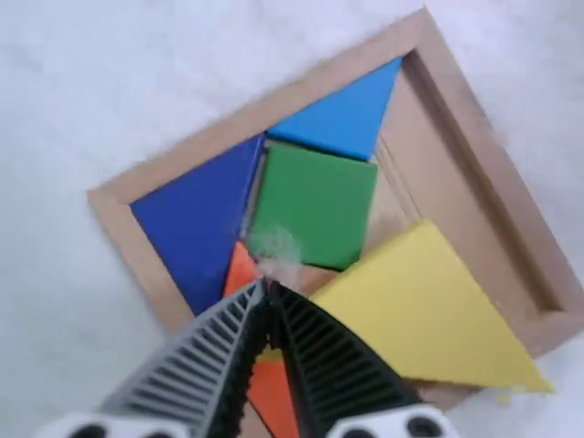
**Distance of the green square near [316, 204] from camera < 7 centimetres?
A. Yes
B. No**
B

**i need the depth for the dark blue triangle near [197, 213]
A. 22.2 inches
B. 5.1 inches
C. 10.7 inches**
B

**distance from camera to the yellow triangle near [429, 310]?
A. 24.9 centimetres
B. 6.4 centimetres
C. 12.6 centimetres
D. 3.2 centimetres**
C

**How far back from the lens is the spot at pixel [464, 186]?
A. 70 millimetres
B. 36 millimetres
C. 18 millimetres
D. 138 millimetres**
D

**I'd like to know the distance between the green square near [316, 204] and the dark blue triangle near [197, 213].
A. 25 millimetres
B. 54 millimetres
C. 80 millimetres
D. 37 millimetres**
D

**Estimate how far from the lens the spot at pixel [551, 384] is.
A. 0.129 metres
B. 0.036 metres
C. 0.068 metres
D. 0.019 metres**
A

